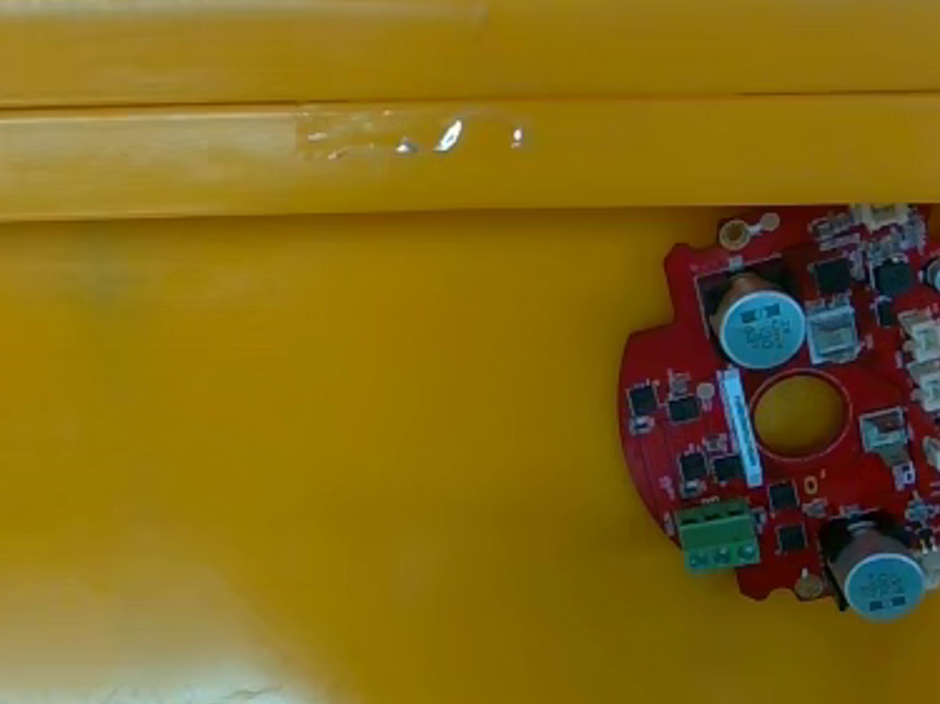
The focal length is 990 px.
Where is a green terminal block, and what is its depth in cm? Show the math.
Position in the image: (728, 534)
Endpoints: (679, 544), (753, 529)
Size in the image = √((753 − 679)² + (544 − 529)²) = 76 px
Real size ≈ 1.6 cm
Depth = focal length × real size / size in the image = 990 × 1.6 / 76 = 20.8 cm
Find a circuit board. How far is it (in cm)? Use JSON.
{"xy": [921, 357], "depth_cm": 19.7}
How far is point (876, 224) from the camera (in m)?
0.19
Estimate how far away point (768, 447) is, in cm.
21.2
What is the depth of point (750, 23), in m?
0.14
